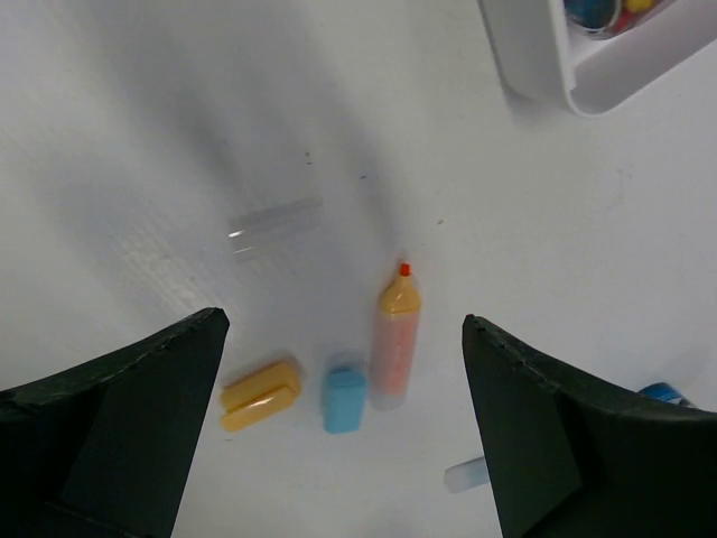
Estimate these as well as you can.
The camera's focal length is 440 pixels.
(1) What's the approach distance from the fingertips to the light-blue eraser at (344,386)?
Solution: Around 2.5 cm.
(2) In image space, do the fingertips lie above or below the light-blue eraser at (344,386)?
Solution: Above.
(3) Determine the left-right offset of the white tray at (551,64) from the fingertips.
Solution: Right: 7.5 cm.
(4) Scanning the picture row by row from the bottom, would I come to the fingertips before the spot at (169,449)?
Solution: No.
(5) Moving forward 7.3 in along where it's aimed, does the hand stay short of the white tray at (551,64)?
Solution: No.
